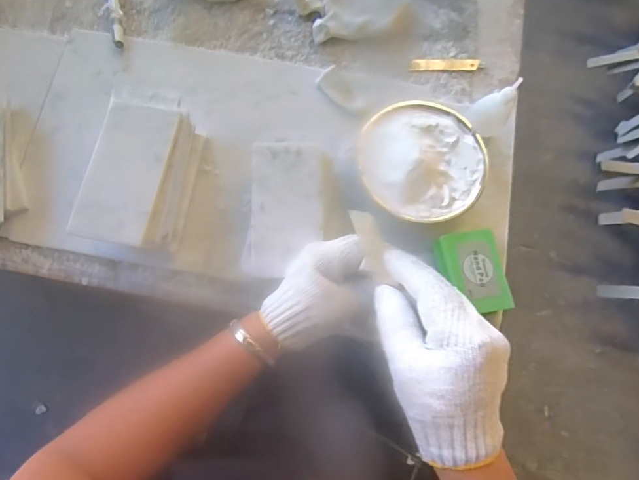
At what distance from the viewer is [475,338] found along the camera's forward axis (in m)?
0.242

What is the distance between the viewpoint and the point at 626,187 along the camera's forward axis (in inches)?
54.23

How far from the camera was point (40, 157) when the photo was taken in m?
0.456

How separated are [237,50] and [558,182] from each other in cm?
136.3

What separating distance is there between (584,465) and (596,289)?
619mm

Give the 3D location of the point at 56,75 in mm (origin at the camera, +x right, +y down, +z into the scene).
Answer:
(-346, -215, 485)

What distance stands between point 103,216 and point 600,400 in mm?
1708

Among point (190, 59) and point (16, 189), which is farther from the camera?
point (190, 59)

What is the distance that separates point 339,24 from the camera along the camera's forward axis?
1.789ft

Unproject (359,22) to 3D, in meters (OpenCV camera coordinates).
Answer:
(0.051, -0.296, 0.549)

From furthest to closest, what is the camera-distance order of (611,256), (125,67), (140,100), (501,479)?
(611,256)
(125,67)
(140,100)
(501,479)

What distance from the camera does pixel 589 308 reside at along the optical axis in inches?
56.44

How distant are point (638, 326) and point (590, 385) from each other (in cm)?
25.2

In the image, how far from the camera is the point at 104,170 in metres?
0.373

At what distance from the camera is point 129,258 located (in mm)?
443

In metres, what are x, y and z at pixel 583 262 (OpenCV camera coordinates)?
(0.911, 0.083, 1.438)

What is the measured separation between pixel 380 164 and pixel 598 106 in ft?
4.758

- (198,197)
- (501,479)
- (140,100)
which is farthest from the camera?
(198,197)

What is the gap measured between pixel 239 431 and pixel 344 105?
0.410 m

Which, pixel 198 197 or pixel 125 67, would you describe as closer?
pixel 198 197

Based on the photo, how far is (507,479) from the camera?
266 mm

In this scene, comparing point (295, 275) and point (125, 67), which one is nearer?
point (295, 275)

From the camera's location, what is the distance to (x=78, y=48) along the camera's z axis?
50.3 cm
